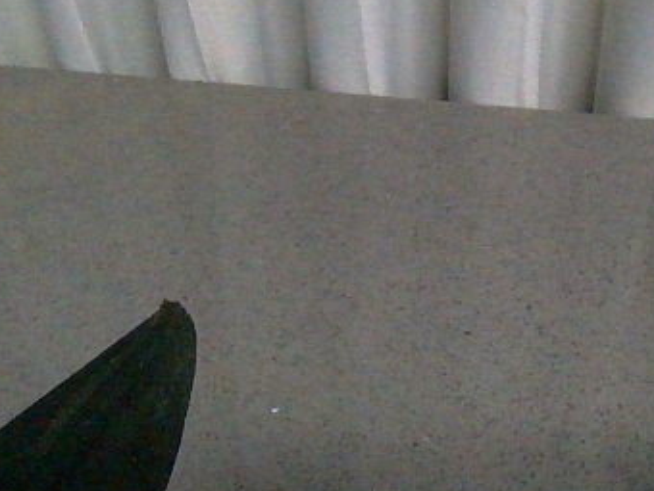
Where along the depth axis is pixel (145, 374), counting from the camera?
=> Approximately 9.0 centimeters.
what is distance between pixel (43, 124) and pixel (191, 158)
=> Approximately 15.9 centimeters.
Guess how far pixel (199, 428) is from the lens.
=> Approximately 40.2 centimeters.
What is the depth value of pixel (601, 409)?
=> Approximately 38.8 centimeters.
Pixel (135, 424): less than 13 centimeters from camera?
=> Yes.
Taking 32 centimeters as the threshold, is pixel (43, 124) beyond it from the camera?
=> Yes.
